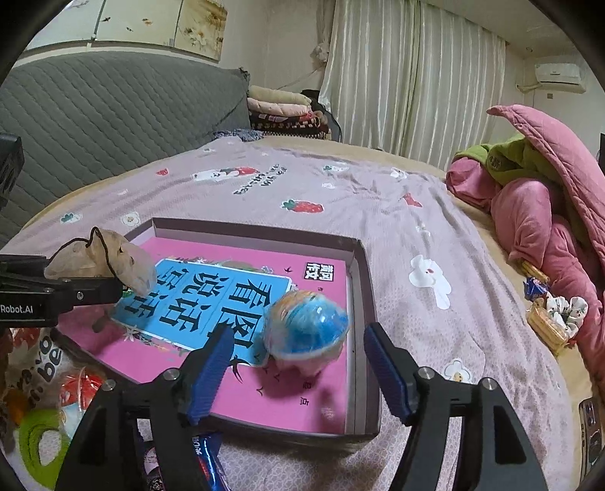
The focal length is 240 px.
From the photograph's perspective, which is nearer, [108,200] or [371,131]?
[108,200]

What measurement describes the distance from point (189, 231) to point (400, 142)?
2.66 meters

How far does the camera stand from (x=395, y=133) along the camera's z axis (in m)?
2.29

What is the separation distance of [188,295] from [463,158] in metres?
1.01

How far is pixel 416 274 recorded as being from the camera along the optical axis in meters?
0.27

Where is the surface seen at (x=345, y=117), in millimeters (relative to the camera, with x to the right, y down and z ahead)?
(477, -1459, 2341)

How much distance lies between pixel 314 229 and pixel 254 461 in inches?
12.60

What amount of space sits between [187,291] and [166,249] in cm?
10.4

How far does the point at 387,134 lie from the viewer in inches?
91.73

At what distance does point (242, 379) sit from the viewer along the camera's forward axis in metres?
0.14

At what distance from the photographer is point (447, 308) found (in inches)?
8.82

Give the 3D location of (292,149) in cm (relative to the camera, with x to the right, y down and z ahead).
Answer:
(-4.0, -40.3, 92.8)

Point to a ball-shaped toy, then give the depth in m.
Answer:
[306, 330], 0.118 m

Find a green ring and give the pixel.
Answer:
(39, 444)

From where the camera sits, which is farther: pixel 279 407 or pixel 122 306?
pixel 122 306

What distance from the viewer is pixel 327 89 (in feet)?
7.18

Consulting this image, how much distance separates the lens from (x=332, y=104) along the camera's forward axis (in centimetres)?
228.6

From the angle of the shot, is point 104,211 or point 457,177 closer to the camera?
point 104,211

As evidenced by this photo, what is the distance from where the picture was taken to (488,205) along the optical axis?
60.4 centimetres
